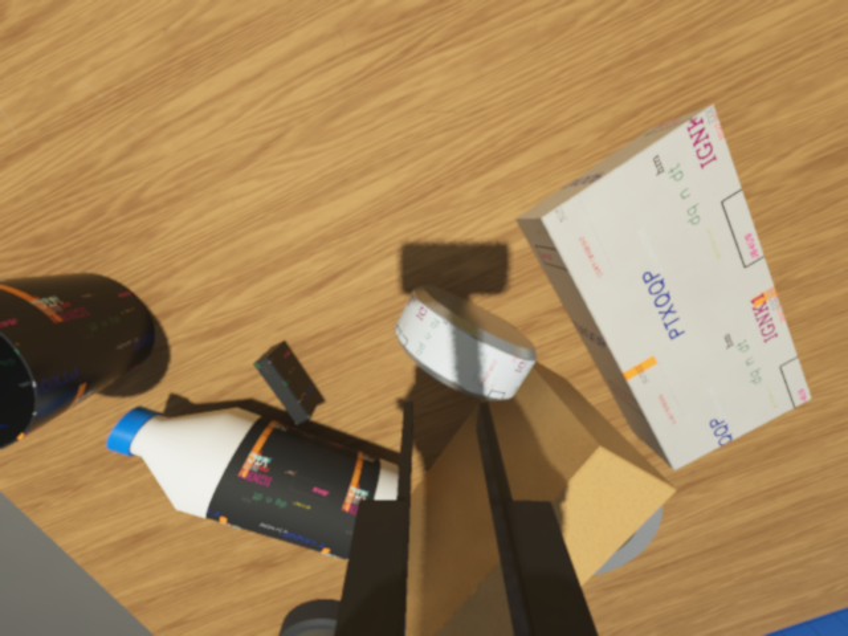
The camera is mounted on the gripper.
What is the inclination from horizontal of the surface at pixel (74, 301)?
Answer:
86°
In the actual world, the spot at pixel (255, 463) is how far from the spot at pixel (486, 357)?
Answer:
164mm
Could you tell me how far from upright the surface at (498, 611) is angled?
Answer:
90°
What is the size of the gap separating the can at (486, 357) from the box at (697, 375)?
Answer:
39mm
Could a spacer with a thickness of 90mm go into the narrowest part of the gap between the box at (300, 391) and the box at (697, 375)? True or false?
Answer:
True
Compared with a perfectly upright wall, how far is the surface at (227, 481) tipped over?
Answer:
62°
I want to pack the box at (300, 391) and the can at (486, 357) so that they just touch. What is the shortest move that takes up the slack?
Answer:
85mm
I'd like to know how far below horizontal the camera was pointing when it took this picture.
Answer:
73°
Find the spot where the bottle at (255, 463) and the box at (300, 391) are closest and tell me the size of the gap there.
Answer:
11mm
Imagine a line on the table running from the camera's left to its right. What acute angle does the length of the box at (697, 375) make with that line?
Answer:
56°
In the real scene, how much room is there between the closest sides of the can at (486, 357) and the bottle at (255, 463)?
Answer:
103mm
